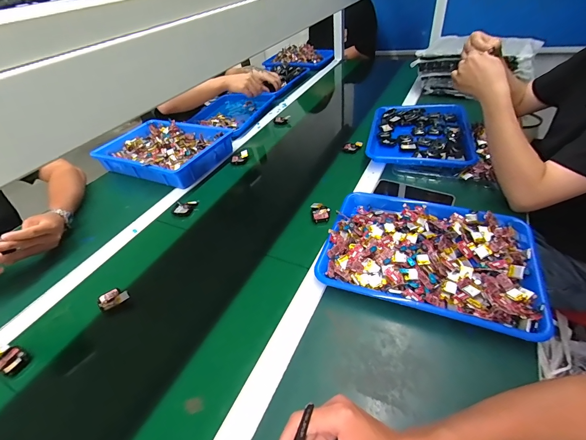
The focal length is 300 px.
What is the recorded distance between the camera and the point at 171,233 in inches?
26.15

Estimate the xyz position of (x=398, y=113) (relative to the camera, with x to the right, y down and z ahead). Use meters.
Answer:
(0.319, -0.321, 0.900)

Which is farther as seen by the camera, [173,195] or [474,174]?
[173,195]

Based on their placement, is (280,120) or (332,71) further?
(332,71)

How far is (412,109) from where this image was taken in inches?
35.85

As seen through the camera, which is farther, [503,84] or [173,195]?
[173,195]

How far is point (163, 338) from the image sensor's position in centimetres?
91.2

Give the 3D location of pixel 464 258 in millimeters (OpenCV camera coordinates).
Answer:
(288, 65, 501)

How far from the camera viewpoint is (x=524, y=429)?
29.8cm

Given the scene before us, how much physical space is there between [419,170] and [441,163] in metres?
0.050

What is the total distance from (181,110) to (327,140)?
101.7 centimetres

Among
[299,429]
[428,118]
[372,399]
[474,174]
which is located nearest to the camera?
[299,429]

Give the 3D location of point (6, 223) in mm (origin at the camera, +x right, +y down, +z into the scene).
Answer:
(-783, 9, 816)

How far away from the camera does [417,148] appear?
75.0 centimetres

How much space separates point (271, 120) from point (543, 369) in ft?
3.184

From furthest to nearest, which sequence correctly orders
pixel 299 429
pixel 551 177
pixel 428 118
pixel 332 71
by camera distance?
pixel 332 71 > pixel 428 118 > pixel 551 177 > pixel 299 429

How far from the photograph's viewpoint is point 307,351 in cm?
42.8

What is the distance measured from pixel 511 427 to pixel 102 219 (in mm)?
825

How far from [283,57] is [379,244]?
1295 mm

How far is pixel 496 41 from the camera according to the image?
0.618 m

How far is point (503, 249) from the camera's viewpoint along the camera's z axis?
48.6 centimetres

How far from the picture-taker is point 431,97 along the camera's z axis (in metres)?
1.067

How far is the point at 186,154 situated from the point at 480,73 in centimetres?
74.8
